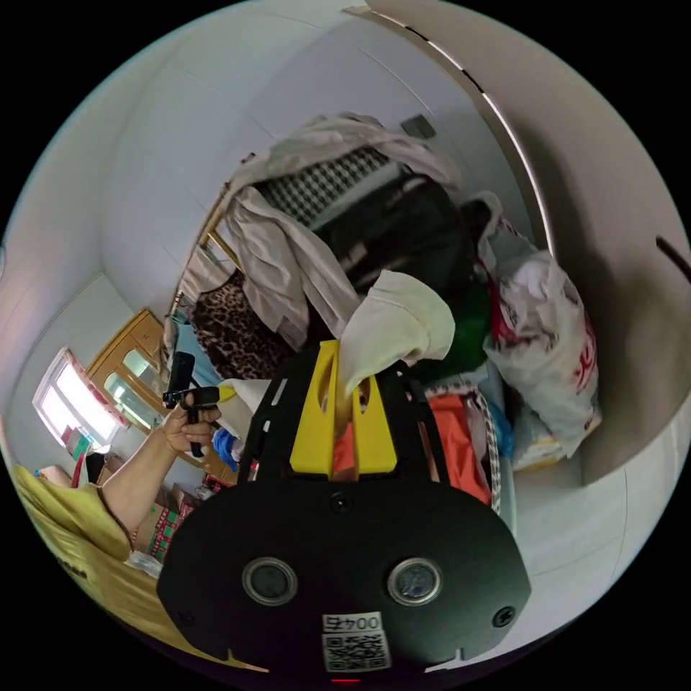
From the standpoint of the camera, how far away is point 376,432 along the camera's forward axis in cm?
6.9

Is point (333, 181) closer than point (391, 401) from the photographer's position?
No

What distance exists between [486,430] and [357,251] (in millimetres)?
519

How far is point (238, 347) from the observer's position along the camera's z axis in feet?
2.45

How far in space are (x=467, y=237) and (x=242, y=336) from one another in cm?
85.7

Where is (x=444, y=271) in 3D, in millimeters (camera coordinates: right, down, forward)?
(240, -197, 441)

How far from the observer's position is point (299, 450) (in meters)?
0.06

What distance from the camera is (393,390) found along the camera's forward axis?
0.281ft

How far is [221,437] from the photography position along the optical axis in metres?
1.44

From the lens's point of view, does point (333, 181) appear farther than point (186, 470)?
No

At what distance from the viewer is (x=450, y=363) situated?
52.9 cm

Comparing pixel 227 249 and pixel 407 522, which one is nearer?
pixel 407 522

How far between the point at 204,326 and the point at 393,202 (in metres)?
0.76

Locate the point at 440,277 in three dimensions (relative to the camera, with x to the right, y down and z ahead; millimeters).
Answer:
(232, -184, 453)

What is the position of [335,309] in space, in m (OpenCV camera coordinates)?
(-0.031, -0.111, 0.523)

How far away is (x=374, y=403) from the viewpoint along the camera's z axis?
81 millimetres

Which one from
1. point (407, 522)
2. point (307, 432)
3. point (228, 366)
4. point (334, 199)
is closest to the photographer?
point (407, 522)

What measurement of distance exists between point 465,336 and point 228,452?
1.85 metres

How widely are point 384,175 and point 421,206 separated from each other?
0.14 metres

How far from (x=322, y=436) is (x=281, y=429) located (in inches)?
0.63

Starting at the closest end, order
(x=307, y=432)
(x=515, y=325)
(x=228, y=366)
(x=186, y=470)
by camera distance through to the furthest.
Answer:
(x=307, y=432), (x=515, y=325), (x=228, y=366), (x=186, y=470)

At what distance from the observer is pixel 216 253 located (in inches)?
29.66

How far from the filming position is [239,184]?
40.0 centimetres
